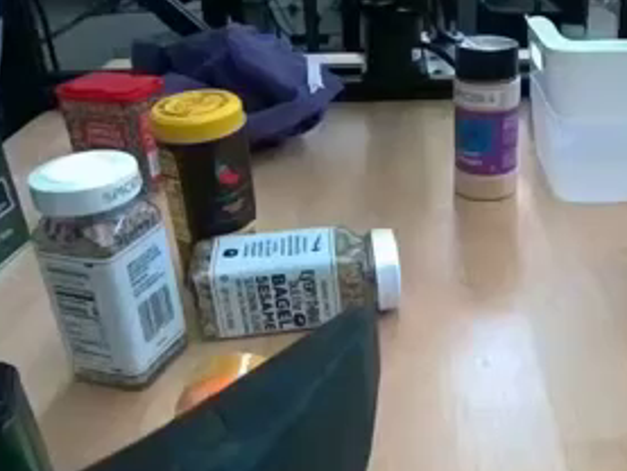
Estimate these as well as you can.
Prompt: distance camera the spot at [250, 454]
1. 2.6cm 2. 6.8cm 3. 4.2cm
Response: 2. 6.8cm

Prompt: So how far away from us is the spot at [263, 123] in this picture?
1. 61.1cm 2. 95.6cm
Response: 1. 61.1cm

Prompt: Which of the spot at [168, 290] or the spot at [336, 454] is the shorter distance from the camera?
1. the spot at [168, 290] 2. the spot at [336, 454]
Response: 2. the spot at [336, 454]

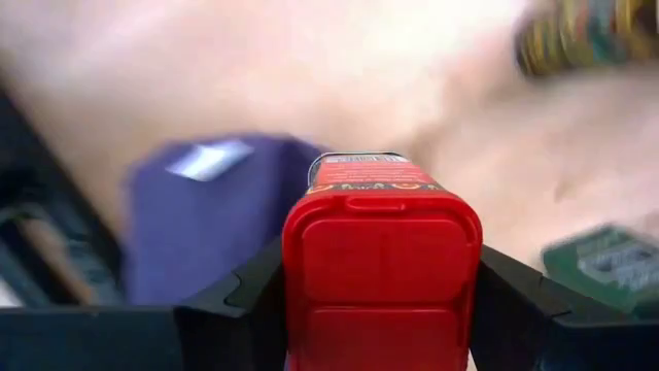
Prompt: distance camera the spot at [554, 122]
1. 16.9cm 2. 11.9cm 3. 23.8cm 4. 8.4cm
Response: 3. 23.8cm

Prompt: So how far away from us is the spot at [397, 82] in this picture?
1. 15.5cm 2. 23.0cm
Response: 2. 23.0cm

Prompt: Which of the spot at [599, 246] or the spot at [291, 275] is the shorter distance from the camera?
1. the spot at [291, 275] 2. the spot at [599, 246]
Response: 1. the spot at [291, 275]

